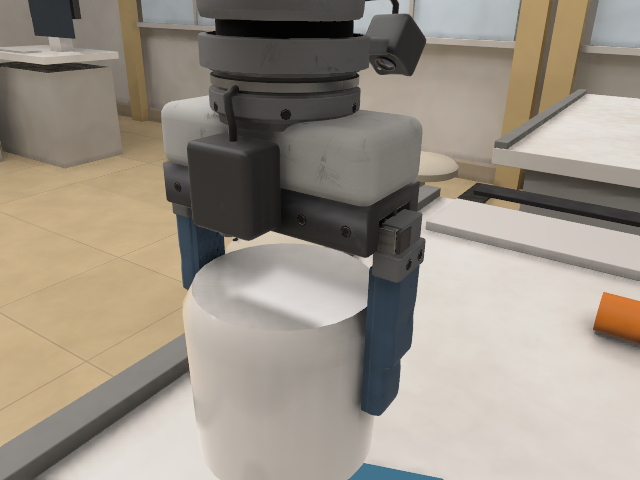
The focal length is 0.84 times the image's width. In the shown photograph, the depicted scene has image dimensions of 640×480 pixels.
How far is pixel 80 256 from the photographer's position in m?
2.64

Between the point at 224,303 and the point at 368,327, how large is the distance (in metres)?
0.07

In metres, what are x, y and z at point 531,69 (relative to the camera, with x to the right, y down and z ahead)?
(1.318, -1.063, 3.362)

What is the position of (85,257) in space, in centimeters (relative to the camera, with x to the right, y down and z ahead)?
(-114.3, 8.5, 263.0)

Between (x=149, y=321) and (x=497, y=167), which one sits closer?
(x=149, y=321)

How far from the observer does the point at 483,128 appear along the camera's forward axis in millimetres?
3846

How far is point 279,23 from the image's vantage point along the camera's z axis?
0.19m

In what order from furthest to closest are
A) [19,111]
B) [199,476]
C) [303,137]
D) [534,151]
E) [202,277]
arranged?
1. [19,111]
2. [534,151]
3. [199,476]
4. [202,277]
5. [303,137]

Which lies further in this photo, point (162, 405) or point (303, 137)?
point (162, 405)

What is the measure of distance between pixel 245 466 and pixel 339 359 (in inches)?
2.86

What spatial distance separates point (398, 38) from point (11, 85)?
178.86 inches

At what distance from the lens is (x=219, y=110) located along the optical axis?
213 mm

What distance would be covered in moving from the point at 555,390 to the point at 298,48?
1.771ft

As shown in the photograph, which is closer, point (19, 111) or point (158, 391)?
point (158, 391)

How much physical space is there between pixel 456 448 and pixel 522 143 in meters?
1.35

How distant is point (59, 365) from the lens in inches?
73.03

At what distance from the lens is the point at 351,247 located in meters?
0.21

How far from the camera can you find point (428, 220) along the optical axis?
1.01 meters

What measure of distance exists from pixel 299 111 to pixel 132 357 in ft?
6.17

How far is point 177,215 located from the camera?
0.917ft

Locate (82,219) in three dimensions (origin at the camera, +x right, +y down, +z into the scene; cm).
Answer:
(-135.6, -11.7, 308.0)

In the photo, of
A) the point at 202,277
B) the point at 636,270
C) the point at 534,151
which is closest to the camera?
the point at 202,277

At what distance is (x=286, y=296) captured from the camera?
0.820ft
